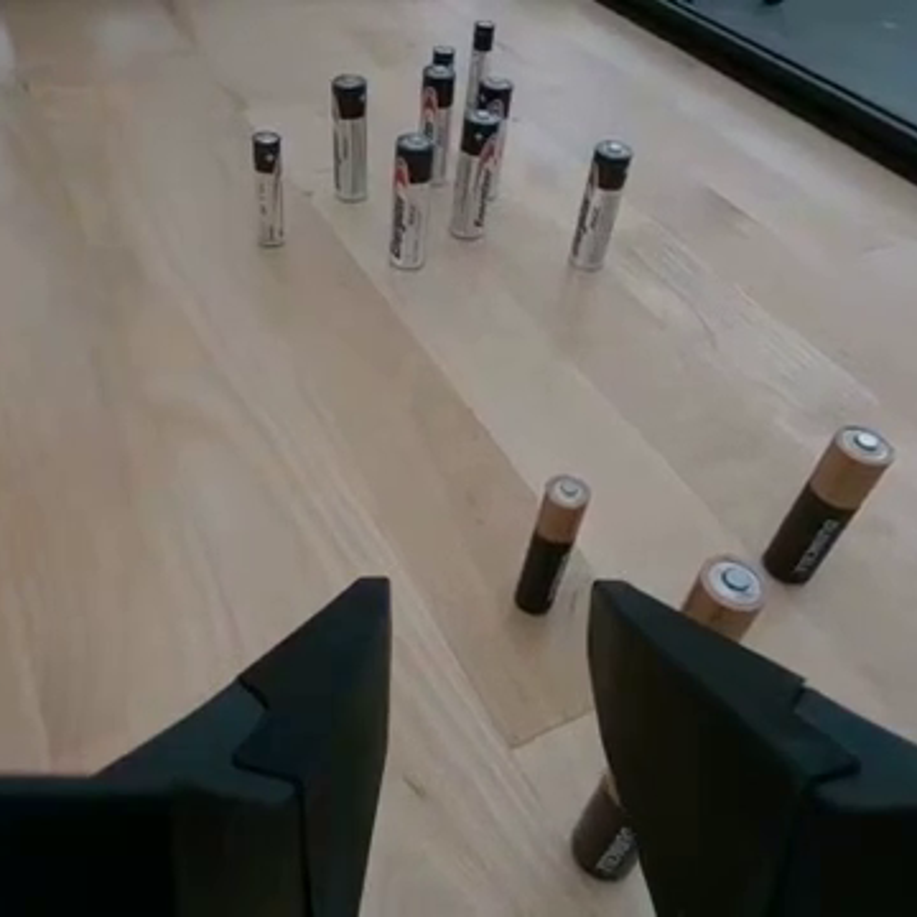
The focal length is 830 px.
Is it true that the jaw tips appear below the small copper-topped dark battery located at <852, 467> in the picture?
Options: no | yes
yes
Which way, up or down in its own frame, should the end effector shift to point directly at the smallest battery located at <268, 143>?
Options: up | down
up
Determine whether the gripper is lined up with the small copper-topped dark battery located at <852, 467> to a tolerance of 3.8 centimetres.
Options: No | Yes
No
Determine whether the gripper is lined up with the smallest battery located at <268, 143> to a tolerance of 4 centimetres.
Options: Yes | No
No
